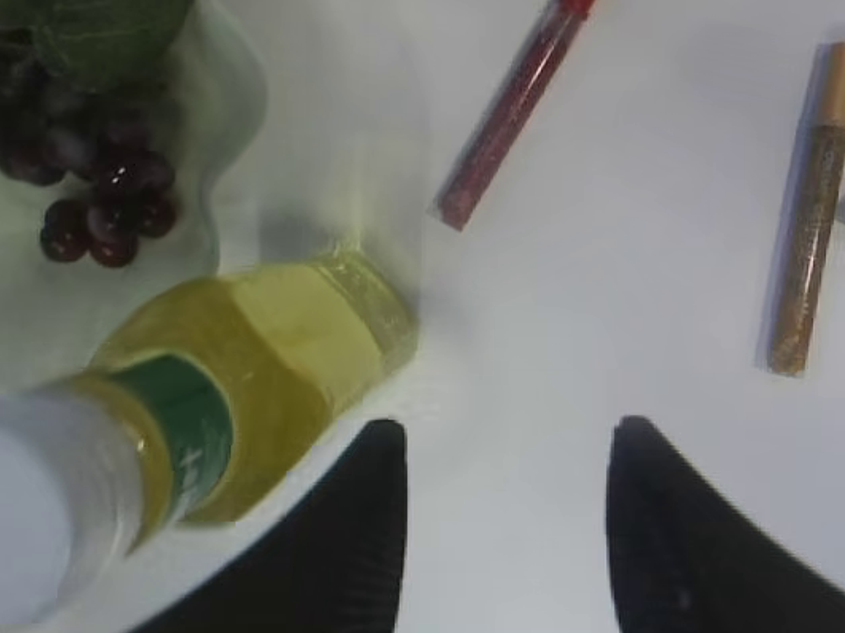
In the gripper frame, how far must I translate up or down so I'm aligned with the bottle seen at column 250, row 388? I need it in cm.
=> Down by 3 centimeters.
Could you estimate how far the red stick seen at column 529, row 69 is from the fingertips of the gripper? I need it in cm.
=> Approximately 22 centimeters.
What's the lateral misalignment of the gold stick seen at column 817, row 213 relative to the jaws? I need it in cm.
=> Right by 12 centimeters.
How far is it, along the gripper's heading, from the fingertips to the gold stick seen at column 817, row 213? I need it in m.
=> Approximately 0.19 meters.
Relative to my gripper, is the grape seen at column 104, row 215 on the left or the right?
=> Left.
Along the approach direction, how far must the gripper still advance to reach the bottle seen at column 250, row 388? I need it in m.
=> Approximately 0.07 meters.
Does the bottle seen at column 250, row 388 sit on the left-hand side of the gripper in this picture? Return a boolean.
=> True
